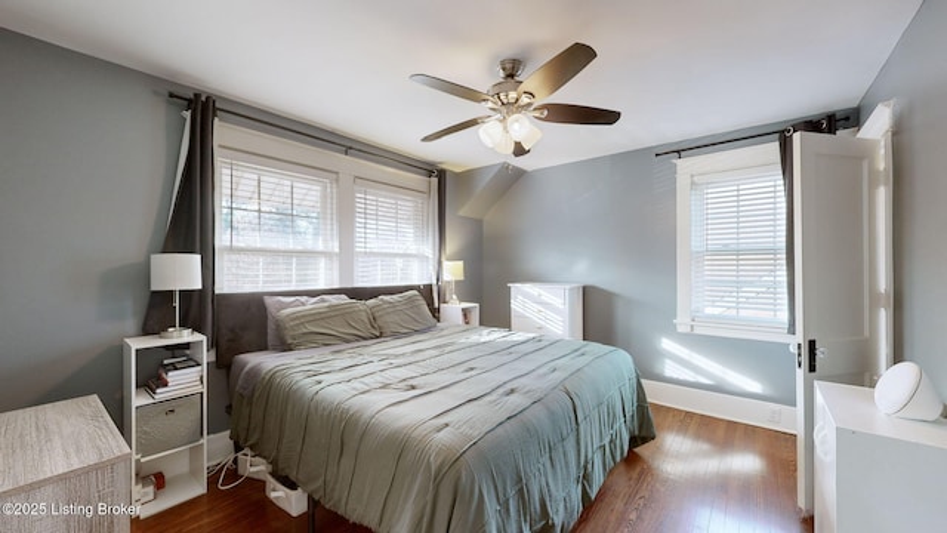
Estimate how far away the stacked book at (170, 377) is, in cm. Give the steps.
Edges: (145, 385), (202, 385)
True size ≈ 32.9 cm
Size in the image = 202 − 145 = 57 px
Focal length ≈ 360 px
Depth = focal length × true size ÷ size in the image = 360 × 32.9 ÷ 57 = 207.8 cm
